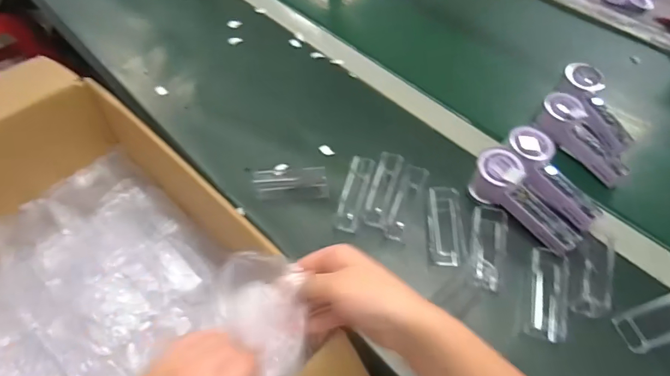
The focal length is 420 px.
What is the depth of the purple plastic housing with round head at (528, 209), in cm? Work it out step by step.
Endpoints: (475, 163), (582, 237)
True size ~ 16.0 cm
Size in the image = sqrt((582 - 475)**2 + (237 - 163)**2) = 130 px
Distance = focal length * true size / size in the image = 420 * 16.0 / 130 = 51.7 cm
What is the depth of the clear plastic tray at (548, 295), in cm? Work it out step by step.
Endpoints: (553, 253), (544, 339)
True size ~ 9.9 cm
Size in the image = sqrt((553 - 544)**2 + (339 - 253)**2) = 86 px
Distance = focal length * true size / size in the image = 420 * 9.9 / 86 = 48.3 cm
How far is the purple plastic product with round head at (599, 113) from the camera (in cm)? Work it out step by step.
Endpoints: (565, 66), (633, 141)
True size ~ 15.1 cm
Size in the image = sqrt((633 - 565)**2 + (141 - 66)**2) = 101 px
Distance = focal length * true size / size in the image = 420 * 15.1 / 101 = 62.8 cm
